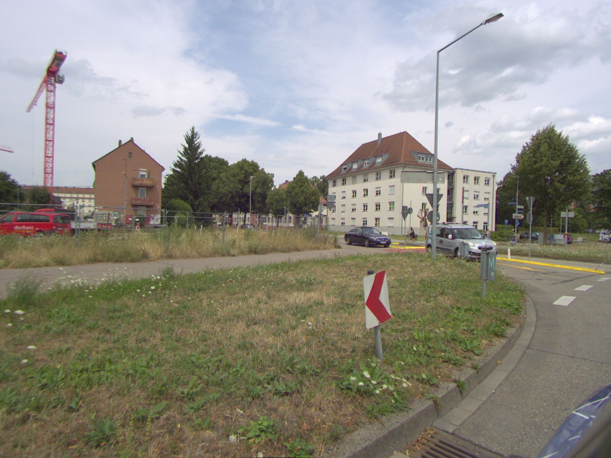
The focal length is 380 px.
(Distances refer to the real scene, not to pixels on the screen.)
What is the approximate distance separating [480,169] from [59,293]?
76.4 m

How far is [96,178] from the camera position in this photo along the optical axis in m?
52.9

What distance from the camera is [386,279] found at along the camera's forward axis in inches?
407

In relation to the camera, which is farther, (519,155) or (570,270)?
(519,155)

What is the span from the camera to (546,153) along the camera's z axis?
125ft

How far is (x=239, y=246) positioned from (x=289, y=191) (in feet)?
170

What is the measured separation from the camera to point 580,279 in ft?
40.0

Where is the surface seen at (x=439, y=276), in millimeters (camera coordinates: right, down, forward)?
(3510, 1210, 10277)

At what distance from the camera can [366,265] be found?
44.3 ft

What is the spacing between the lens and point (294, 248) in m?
21.0

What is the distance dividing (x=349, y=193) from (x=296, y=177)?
1293cm

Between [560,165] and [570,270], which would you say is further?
[560,165]

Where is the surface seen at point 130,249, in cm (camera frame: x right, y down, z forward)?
(-650, 72, 1368)

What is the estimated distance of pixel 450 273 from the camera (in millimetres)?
10909

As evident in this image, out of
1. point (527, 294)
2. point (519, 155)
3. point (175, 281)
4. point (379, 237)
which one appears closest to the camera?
point (527, 294)

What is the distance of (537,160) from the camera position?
130 ft

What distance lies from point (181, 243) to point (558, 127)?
4122 centimetres

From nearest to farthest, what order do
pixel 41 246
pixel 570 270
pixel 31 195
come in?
pixel 41 246, pixel 570 270, pixel 31 195

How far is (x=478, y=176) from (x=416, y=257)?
62.8 meters

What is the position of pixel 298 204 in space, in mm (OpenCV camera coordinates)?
(-1328, -4308, 67906)

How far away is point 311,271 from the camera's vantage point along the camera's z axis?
10358mm

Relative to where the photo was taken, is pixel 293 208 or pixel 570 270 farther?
pixel 293 208

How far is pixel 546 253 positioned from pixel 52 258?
23.9 metres
